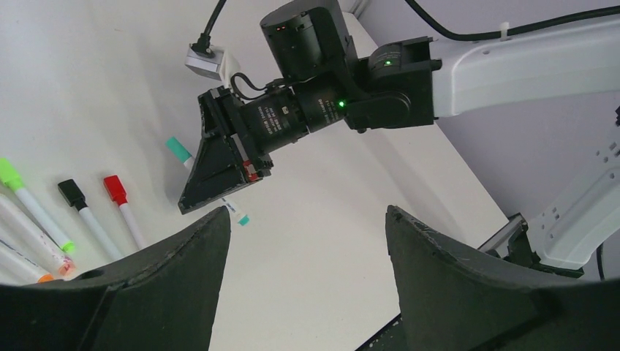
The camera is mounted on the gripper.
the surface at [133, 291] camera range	2.7 inches.
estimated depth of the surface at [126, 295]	2.6 inches.
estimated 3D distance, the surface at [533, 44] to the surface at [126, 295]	11.8 inches.
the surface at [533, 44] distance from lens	9.4 inches.
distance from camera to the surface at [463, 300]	2.9 inches.
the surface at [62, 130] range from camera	13.0 inches.
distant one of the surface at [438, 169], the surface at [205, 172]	The surface at [438, 169].
